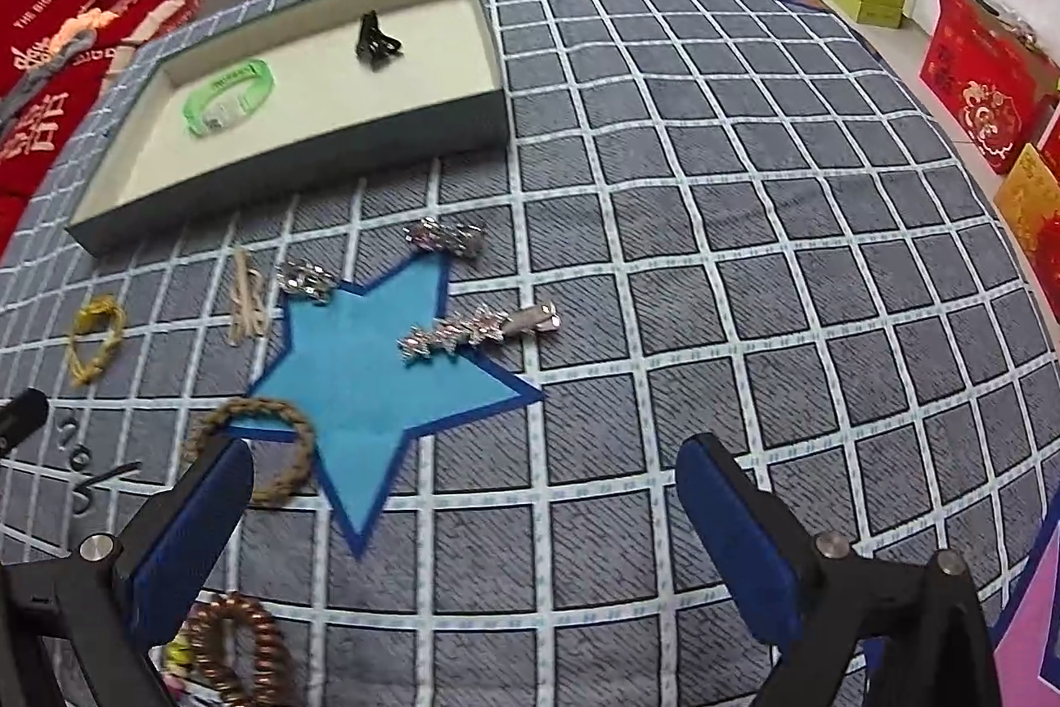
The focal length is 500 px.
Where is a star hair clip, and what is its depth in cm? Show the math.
Location: (482, 326)
Opposite edges: (399, 349), (555, 307)
Size in pixels = √((555 - 399)² + (349 - 307)²) = 162 px
Physical size ≈ 6.2 cm
Distance = focal length · physical size / size in pixels = 500 · 6.2 / 162 = 19.1 cm
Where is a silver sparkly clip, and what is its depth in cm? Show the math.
Location: (428, 234)
Opposite edges: (406, 229), (483, 243)
Size in pixels = √((483 - 406)² + (243 - 229)²) = 78 px
Physical size ≈ 3.5 cm
Distance = focal length · physical size / size in pixels = 500 · 3.5 / 78 = 22.4 cm
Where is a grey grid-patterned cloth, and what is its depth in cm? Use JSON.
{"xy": [769, 256], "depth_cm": 18.5}
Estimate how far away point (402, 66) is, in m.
0.31
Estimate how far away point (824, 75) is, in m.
0.24
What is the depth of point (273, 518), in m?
0.17
